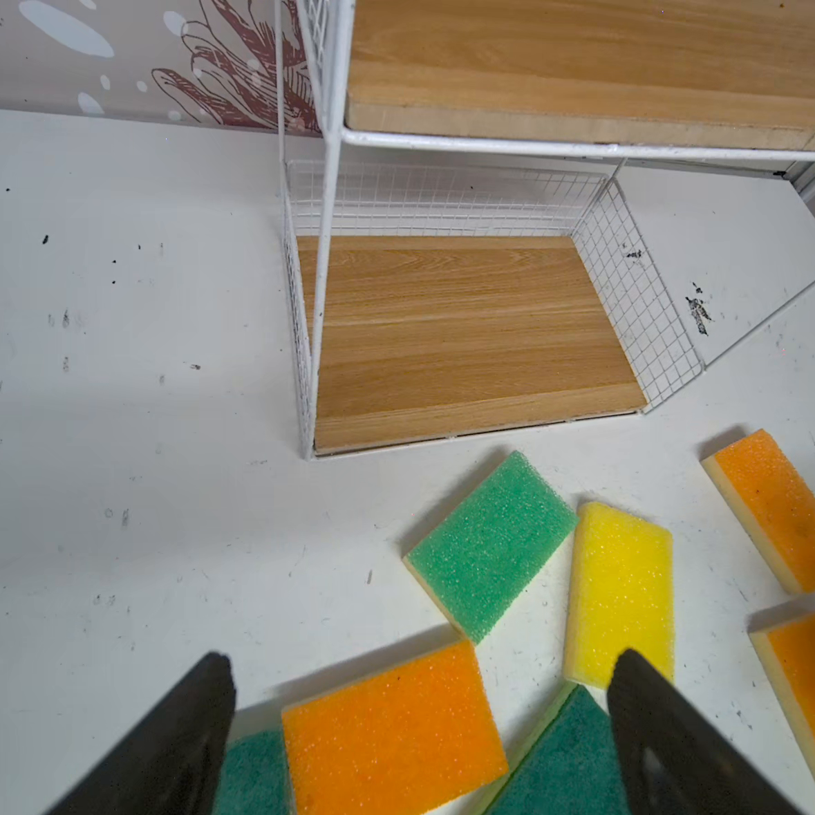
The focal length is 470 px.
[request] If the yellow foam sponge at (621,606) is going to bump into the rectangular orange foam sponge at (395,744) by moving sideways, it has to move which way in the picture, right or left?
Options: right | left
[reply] left
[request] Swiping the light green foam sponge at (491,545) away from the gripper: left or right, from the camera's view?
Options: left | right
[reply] right
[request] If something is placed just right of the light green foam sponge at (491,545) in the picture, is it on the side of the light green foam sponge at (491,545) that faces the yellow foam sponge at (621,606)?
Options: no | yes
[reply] yes
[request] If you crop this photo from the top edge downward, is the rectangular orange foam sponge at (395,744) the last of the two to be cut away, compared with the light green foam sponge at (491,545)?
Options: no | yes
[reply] yes
